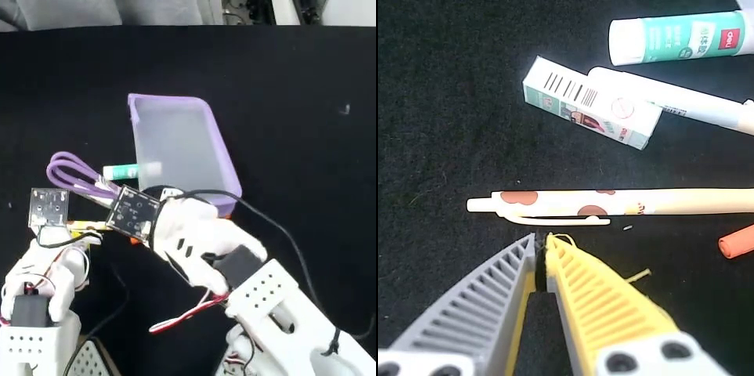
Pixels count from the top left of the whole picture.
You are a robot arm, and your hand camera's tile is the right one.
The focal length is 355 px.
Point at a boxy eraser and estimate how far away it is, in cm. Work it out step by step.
Pixel: (592, 103)
Opposite edges: (526, 76), (653, 130)
Size in pixels = sqrt((653 - 526)^2 + (130 - 76)^2) = 138 px
Physical size: about 6.3 cm
Depth = focal length * physical size / size in pixels = 355 * 6.3 / 138 = 16.2 cm
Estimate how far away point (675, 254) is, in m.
0.157
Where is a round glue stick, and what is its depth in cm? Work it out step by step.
Pixel: (680, 37)
Opposite edges: (609, 43), (753, 31)
Size in pixels = sqrt((753 - 609)^2 + (43 - 31)^2) = 144 px
Physical size: about 7.1 cm
Depth = focal length * physical size / size in pixels = 355 * 7.1 / 144 = 17.5 cm
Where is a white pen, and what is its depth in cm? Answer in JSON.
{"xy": [704, 106], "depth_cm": 16.9}
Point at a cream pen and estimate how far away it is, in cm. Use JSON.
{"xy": [649, 200], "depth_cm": 15.5}
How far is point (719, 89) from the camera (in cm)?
18.0
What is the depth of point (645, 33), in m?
0.172
